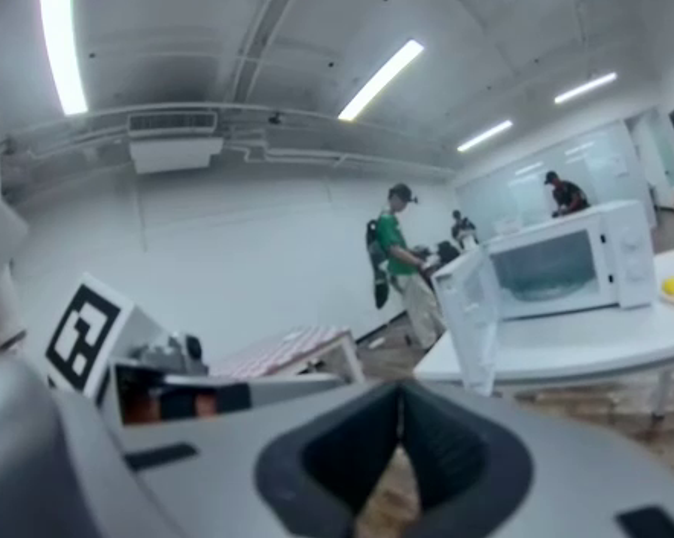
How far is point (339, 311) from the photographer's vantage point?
3.396m

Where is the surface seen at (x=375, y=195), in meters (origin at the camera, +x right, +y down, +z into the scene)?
(0.697, -1.390, 4.198)

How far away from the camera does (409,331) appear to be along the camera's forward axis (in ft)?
9.813

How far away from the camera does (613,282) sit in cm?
29.0

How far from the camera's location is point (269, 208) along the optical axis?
128.37 inches

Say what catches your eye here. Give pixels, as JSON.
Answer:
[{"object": "open door", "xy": [468, 305]}]

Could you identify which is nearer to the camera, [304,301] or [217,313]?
[217,313]

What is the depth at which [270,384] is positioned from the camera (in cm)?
11.9

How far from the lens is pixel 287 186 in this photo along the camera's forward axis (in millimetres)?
3441

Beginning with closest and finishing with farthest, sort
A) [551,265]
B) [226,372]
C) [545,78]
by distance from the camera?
[551,265]
[226,372]
[545,78]

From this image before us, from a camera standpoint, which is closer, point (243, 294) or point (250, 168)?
point (243, 294)

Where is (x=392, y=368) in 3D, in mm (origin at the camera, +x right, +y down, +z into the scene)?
(525, 1005, 2158)

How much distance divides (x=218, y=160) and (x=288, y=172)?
103.0cm

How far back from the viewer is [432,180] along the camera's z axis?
518.8 centimetres

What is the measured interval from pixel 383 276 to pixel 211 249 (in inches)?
84.30

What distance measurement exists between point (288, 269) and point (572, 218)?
3099 millimetres

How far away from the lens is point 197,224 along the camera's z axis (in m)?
2.800

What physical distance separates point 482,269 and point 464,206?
229.12 inches
